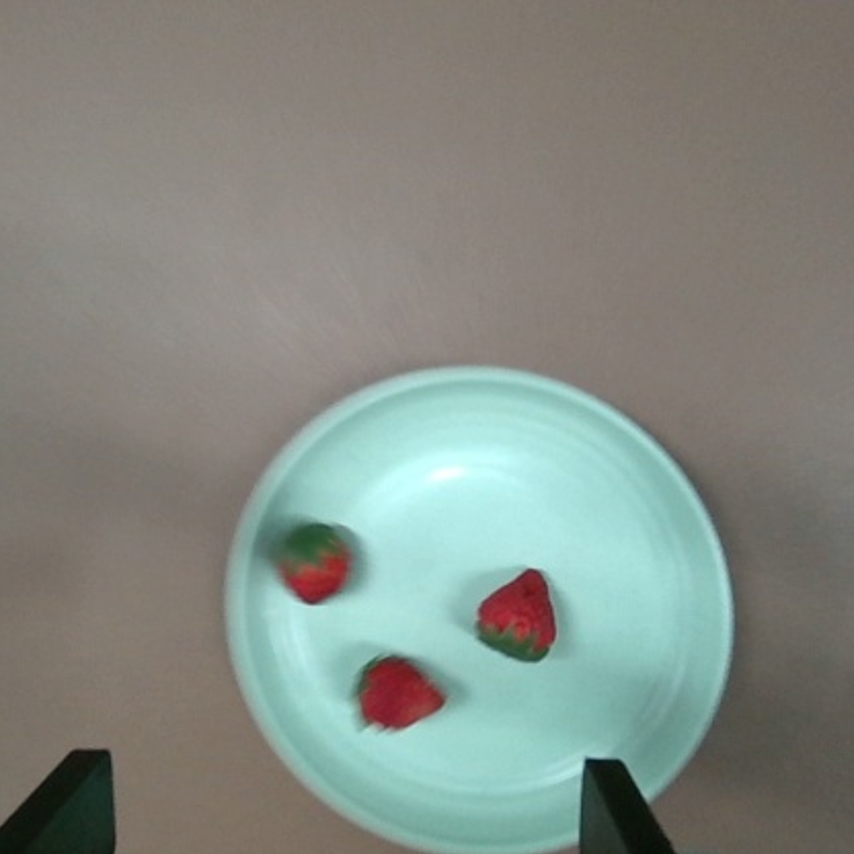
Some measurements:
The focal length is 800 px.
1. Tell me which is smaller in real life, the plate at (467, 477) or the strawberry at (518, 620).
the strawberry
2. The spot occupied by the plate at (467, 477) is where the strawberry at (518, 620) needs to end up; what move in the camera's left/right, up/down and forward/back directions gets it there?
left 0.7 inches / up 2.2 inches / forward 0.8 inches
